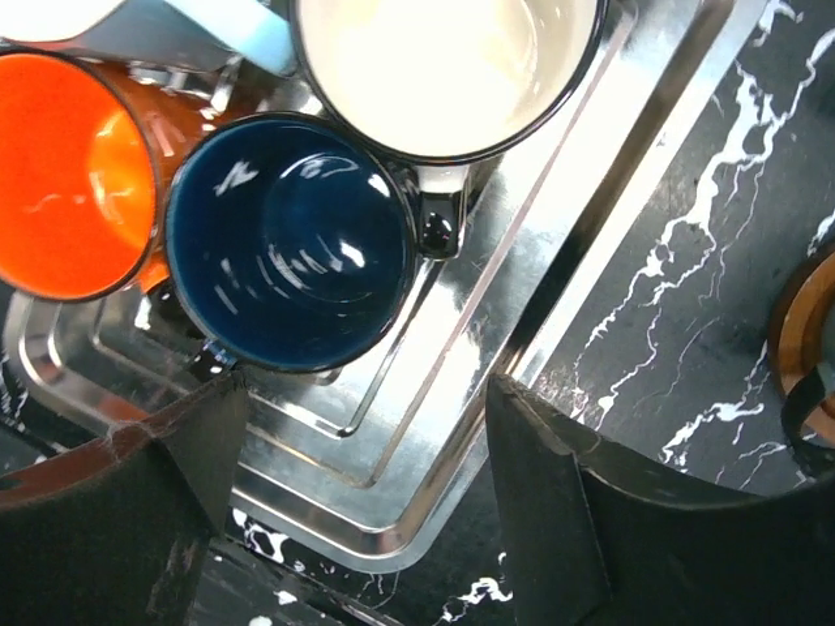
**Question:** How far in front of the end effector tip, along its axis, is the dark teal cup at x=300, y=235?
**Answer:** About 11.9 centimetres

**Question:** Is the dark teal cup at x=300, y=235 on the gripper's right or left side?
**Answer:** Left

